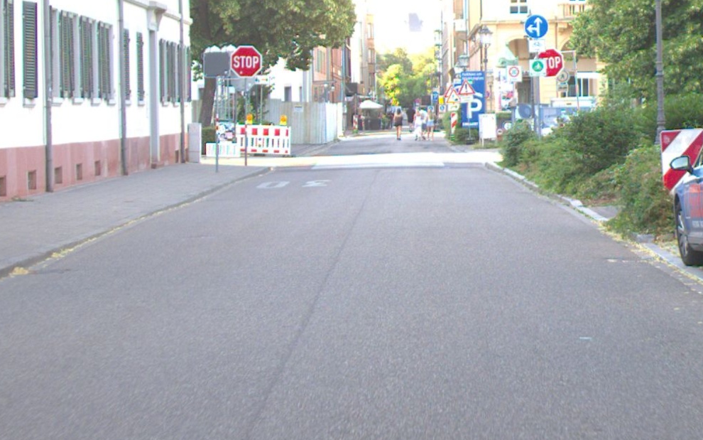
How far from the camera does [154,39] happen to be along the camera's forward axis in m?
57.3

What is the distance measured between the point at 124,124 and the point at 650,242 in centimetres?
2666

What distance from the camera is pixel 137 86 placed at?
54.2 metres

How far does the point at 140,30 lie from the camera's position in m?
54.6

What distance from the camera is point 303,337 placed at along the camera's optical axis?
15.9 meters

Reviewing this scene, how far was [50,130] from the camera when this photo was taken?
41.6m

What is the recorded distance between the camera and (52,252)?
2591 centimetres

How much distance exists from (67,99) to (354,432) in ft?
108

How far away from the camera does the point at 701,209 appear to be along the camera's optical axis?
22.9 metres

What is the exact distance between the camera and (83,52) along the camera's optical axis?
45.8 meters

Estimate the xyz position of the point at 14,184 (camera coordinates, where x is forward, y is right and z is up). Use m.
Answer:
(37.83, -5.20, 0.55)

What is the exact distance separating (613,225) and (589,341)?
48.0 feet

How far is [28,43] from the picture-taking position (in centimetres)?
3953

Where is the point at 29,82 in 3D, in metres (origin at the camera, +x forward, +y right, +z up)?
(39.50, -5.19, 2.21)

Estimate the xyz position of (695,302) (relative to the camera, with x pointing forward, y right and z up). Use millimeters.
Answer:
(18385, 2606, -621)
